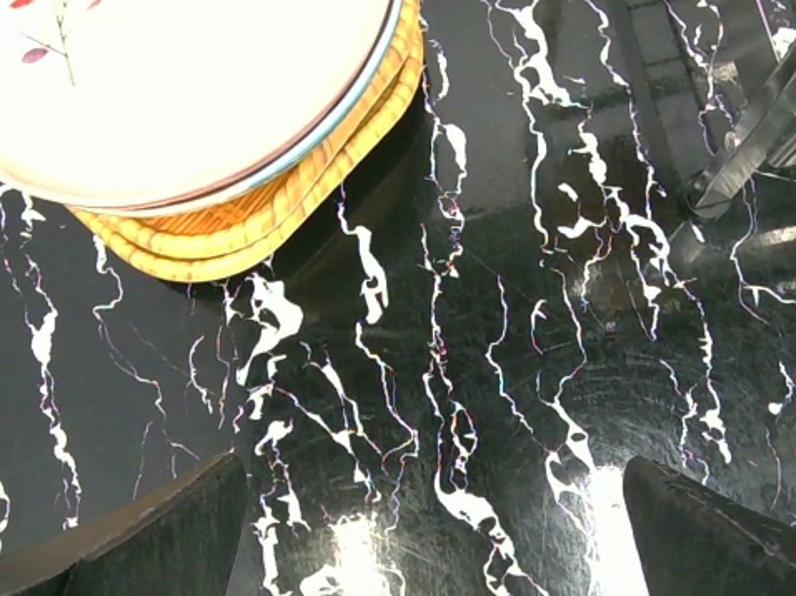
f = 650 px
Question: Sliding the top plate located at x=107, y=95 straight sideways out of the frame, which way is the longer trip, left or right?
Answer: Right.

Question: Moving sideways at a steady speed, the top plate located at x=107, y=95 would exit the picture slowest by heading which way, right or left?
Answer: Right.

